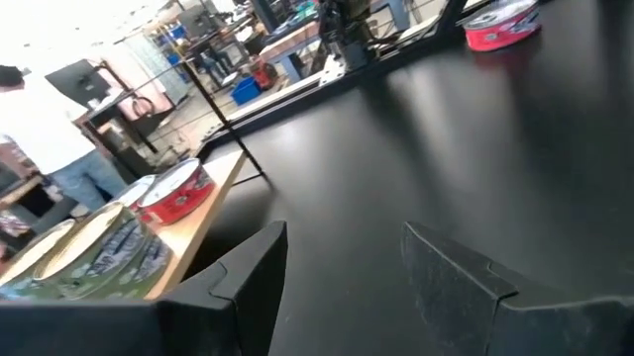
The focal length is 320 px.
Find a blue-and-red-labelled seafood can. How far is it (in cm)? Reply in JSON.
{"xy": [183, 186], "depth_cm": 35.4}
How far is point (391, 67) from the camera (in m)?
0.524
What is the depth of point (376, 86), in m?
0.496
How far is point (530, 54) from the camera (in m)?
0.353
